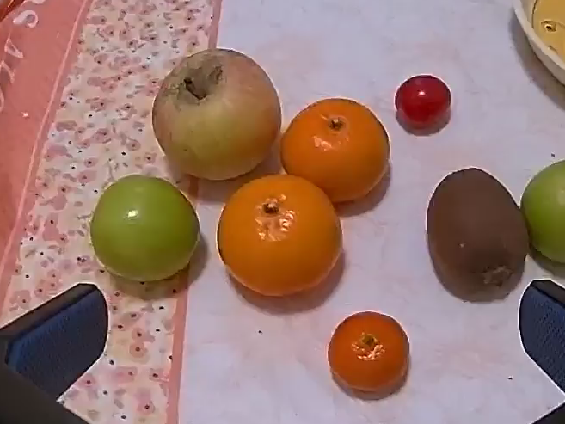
1. Using clock directions with 12 straight ahead, is the brown kiwi nearer 3 o'clock or 9 o'clock for someone behind the camera facing the same way?
3 o'clock
2. A tool is carried from the small orange @ (335, 145) straight over to the brown kiwi. Does it head left or right in the picture?
right
3. If fog creeps into the image from the bottom edge, which of the brown kiwi or the small orange @ (335, 145) is swallowed first?
the brown kiwi
